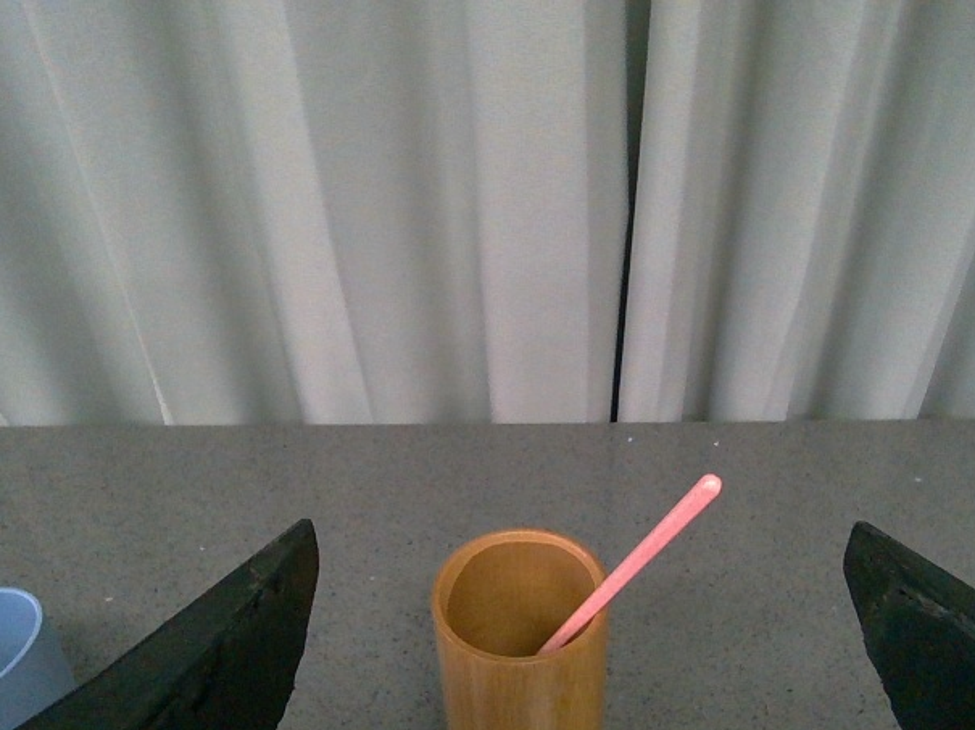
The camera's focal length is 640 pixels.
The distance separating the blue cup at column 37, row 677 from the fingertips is 349 mm.
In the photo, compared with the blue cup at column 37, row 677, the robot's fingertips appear higher.
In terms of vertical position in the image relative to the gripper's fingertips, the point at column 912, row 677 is further down.
